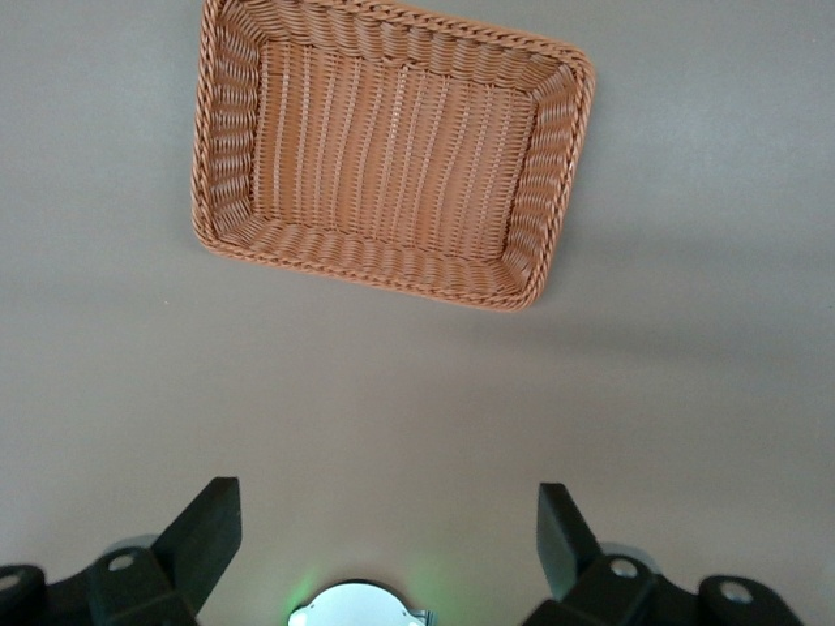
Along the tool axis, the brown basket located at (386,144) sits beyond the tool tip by 36.5 centimetres.
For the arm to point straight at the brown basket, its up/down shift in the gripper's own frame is 20.7 centimetres up.
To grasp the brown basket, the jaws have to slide left.
